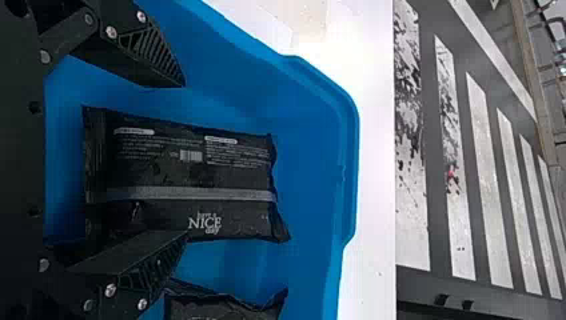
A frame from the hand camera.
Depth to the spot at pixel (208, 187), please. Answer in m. 0.18 meters or so.
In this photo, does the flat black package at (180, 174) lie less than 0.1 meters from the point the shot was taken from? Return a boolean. False
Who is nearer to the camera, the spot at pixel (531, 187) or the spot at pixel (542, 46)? Closer: the spot at pixel (531, 187)
